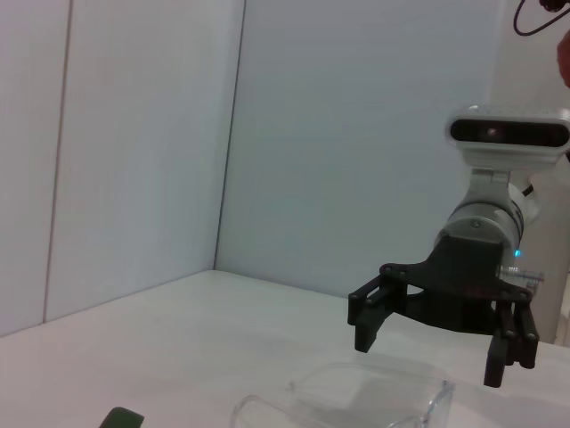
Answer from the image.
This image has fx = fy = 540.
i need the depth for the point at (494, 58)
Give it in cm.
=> Looks like 77.3 centimetres.
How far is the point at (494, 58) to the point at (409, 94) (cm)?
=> roughly 12.4 centimetres
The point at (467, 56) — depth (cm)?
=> Roughly 78.1 centimetres.
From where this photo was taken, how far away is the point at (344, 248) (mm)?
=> Somewhere near 854 millimetres.
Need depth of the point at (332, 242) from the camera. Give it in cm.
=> That's 86.0 centimetres.
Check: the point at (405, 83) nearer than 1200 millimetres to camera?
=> yes
